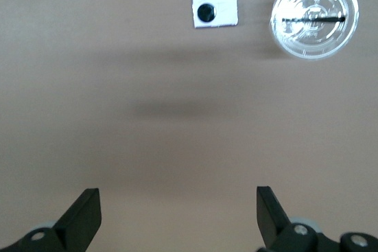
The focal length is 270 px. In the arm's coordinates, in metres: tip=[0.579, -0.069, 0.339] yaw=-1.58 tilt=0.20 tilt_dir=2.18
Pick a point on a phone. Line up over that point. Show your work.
Phone: pixel (215, 0)
Where the gripper would land: (218, 85)
Offset right in the image ≈ -0.006 m
Offset up in the image ≈ 0.147 m
Image right, in the arm's axes = (cos(yaw), sin(yaw)) = (cos(-1.58), sin(-1.58)) = (-0.009, -1.000)
Image up, in the arm's axes = (-sin(yaw), cos(yaw)) = (1.000, -0.009)
Move = offset right · image right + offset up · image up = -0.006 · (-0.009, -1.000) + 0.147 · (1.000, -0.009) = (0.147, 0.005) m
Goal = tip + move = (0.579, -0.069) + (0.147, 0.005) = (0.726, -0.064) m
Length of the move = √(0.147² + 0.005²) = 0.147 m
Already lined up (within 0.02 m)? 0.147 ≥ 0.02, so no
